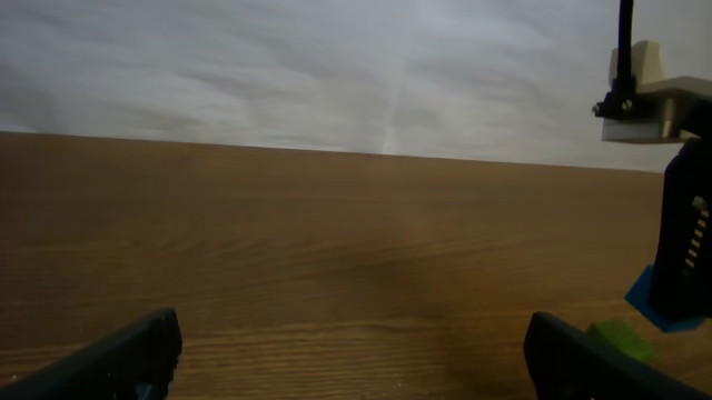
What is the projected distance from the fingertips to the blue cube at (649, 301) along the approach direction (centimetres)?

That'd be 9.7 cm.

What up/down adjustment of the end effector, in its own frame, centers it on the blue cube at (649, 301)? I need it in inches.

Move the gripper 2.7 in down.

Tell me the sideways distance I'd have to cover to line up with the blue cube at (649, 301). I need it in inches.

About 6.5 in to the right.

